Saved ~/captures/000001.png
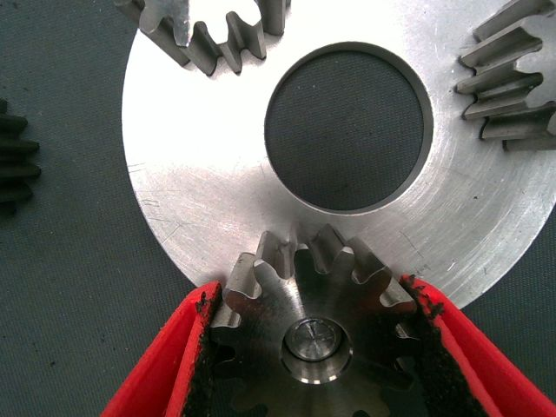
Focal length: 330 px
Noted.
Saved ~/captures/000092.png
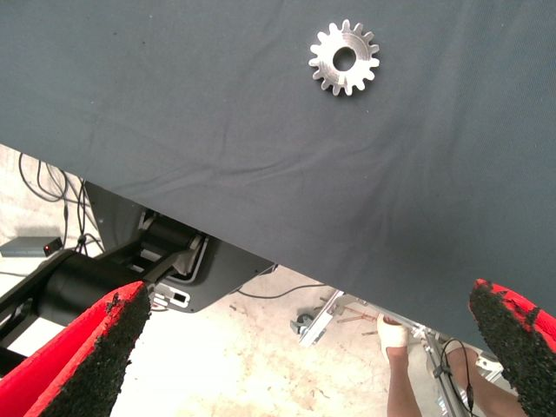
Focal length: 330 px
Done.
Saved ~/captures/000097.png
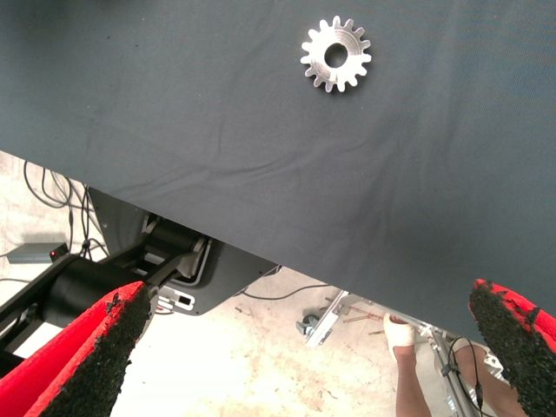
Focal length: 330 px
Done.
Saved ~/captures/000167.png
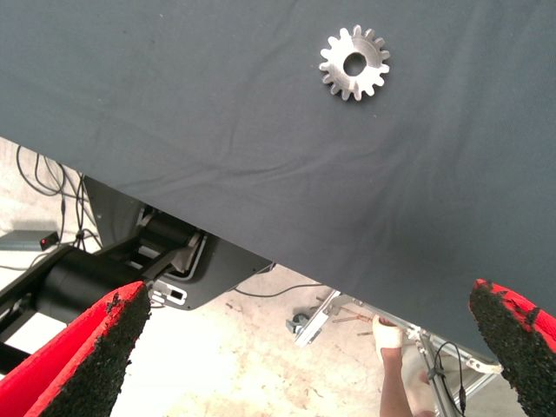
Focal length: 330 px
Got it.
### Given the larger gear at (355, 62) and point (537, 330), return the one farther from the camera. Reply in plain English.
The more distant is the larger gear at (355, 62).

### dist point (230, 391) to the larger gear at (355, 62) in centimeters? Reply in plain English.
My estimate is 183.5 cm.

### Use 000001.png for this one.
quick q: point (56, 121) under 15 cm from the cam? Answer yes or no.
Yes

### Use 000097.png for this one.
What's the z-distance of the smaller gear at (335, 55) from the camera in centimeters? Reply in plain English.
I'd say 26.3 cm.

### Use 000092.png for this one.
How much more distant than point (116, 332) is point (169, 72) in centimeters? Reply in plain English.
20.9 cm behind.

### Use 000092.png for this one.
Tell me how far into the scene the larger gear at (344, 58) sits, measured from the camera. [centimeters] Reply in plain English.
It's 26.4 cm away.

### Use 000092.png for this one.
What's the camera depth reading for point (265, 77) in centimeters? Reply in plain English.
It's roughly 27.9 cm from the lens.

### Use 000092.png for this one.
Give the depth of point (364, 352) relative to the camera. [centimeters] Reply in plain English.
Somewhere near 153.2 cm.

